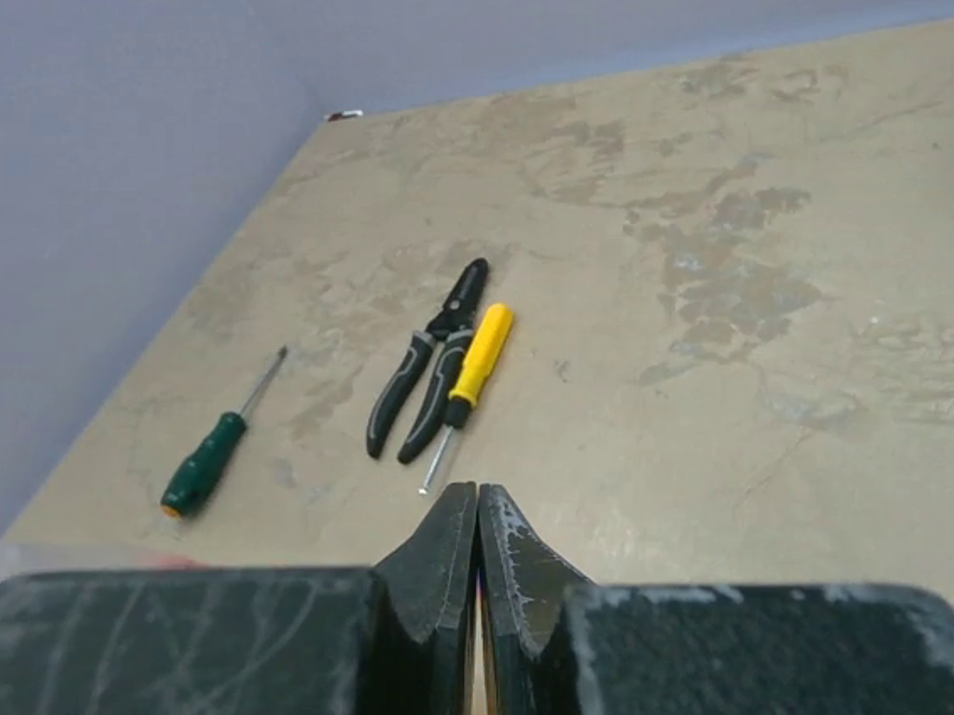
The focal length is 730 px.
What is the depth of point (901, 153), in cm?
46.1
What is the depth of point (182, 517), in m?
0.542
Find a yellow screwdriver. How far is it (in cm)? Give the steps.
Location: (492, 335)
Edge pixels: (420, 491), (504, 306)
Apparent span = sqrt((504 - 420)^2 + (491 - 306)^2) = 203 px
Real span ≈ 14.0 cm
Depth = focal length * real span / apparent span = 730 * 14.0 / 203 = 50.3 cm
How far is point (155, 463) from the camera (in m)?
0.604
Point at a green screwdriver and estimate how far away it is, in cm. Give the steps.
Location: (199, 471)
Edge pixels: (171, 515), (283, 347)
Apparent span = sqrt((283 - 171)^2 + (515 - 347)^2) = 202 px
Real span ≈ 16.1 cm
Depth = focal length * real span / apparent span = 730 * 16.1 / 202 = 58.2 cm
